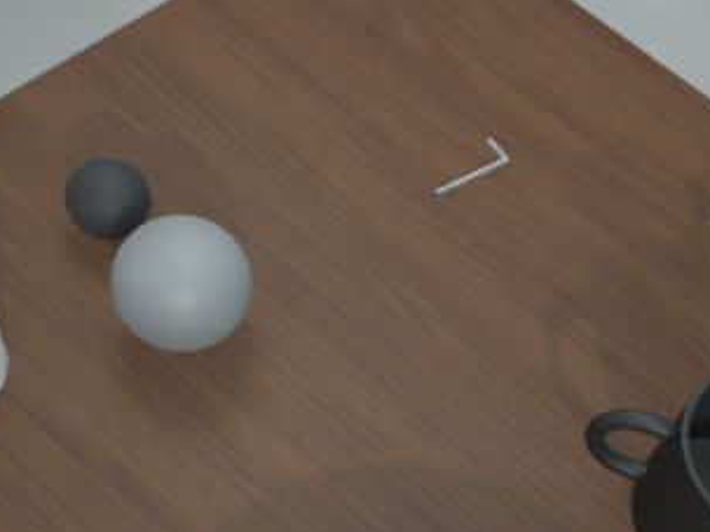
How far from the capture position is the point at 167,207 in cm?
61.1

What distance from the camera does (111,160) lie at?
22.62 inches

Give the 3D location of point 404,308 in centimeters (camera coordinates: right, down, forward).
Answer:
(2.7, 2.3, 58.4)

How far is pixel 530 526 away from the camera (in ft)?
1.69

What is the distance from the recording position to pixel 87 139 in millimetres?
634

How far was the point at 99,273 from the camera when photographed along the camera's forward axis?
22.97 inches

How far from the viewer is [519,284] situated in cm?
59.8

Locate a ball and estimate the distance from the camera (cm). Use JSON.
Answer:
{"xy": [181, 282], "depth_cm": 51.0}

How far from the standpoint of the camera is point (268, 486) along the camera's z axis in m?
0.52

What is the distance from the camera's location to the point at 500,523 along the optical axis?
515 mm
